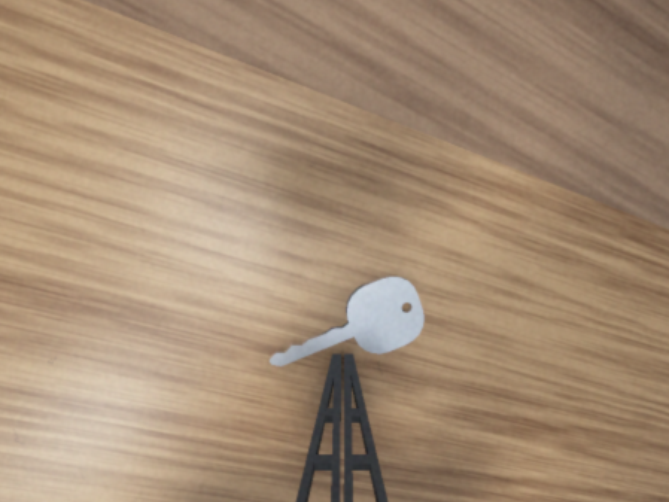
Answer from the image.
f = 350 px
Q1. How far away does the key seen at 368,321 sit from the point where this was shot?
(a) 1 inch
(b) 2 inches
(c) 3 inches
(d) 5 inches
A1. d

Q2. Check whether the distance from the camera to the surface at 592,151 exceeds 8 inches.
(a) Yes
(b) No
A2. b

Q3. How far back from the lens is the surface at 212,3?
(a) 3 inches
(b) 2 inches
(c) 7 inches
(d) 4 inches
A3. d

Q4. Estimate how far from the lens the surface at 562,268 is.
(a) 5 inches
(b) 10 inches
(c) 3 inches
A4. a

